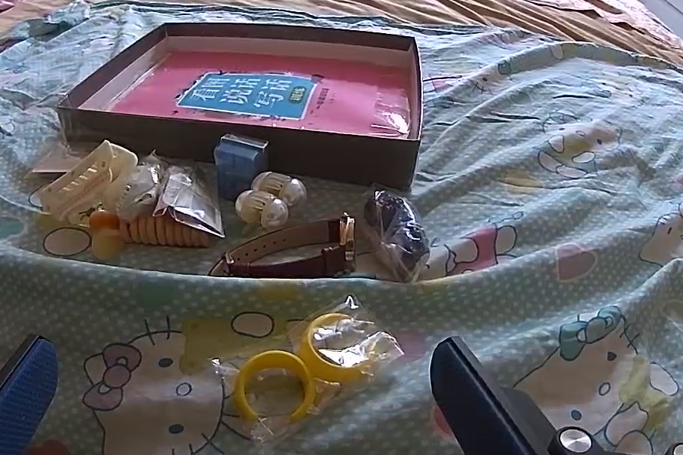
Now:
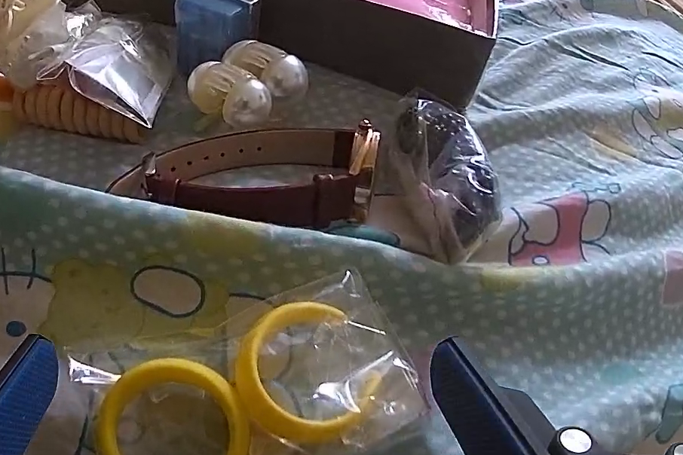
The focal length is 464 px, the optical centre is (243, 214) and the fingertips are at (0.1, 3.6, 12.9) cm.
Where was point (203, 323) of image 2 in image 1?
[276, 338]
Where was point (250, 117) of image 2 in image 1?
[276, 221]
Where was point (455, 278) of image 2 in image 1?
[407, 289]
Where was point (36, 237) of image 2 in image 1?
[169, 308]
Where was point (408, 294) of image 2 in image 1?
[384, 303]
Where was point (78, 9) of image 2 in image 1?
[147, 160]
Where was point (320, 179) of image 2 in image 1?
[325, 251]
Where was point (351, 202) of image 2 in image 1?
[344, 260]
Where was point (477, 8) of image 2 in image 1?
[413, 109]
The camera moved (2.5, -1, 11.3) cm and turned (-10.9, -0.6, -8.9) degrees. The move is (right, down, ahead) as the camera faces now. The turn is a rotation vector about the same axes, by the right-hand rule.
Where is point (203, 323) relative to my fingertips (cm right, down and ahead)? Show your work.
In image 1: (276, 338)
Lens distortion: small
Without the rotation = (276, 338) rotated by (10.9, 0.6, 8.9) degrees = (267, 251)
Shift in y = 251 - 323 = -72 px
Pixels from centre = 251 - 214 = 37 px
Depth = (focal length · move down - pixels from centre · move ahead) / shift = (464 · (-1) - 37 · 11.3) / (-72) = (-464 - 418.1) / (-72) = -882.1 / (-72) = 12.3 cm
Right of the camera = (x - centre x) · depth / focal length = (203 - 243) · 12.3 / 464 = -1.1 cm
Down from the camera = (y - centre y) · depth / focal length = (323 - 214) · 12.3 / 464 = 2.9 cm
Offset = (right, down, depth) - fingertips = (-1.1, 2.9, 12.3) - (0.1, 3.6, 12.9) = (-1.2, -0.7, -0.6) cm
If I closed now, would that point be between the fingertips? yes
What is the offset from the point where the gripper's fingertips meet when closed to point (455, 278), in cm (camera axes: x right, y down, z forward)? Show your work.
In image 1: (407, 289)
Lens distortion: too large to triangulate
Depth ≈ 12.3 cm
Right of the camera ≈ 6.1 cm
Down from the camera ≈ 1.9 cm
Offset = (right, down, depth) - fingertips = (6.1, 1.9, 12.3) - (0.1, 3.6, 12.9) = (6.0, -1.7, -0.6) cm
If I closed now, would that point be between the fingertips? no
